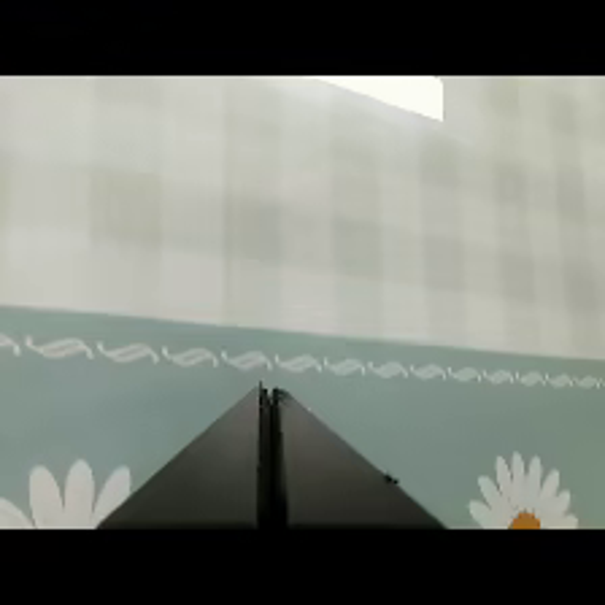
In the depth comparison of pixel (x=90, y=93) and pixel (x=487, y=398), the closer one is pixel (x=90, y=93).
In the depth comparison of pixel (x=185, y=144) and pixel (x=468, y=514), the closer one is pixel (x=185, y=144).
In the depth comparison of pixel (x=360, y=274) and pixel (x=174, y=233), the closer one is pixel (x=174, y=233).
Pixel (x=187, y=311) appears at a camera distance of 35.7 cm.
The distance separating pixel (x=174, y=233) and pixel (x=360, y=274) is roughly 12.9 cm.
